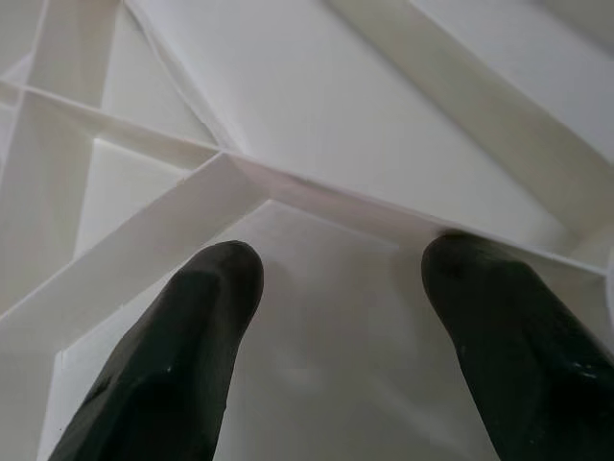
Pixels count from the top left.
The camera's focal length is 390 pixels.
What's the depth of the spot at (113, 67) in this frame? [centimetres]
Roughly 15.3 cm
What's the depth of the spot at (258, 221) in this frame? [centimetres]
Roughly 12.4 cm
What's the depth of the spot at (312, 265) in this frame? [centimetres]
Roughly 11.6 cm
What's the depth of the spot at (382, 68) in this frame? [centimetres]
Roughly 13.1 cm
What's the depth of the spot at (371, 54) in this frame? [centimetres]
Roughly 13.3 cm
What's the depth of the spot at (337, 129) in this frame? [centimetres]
Roughly 12.5 cm
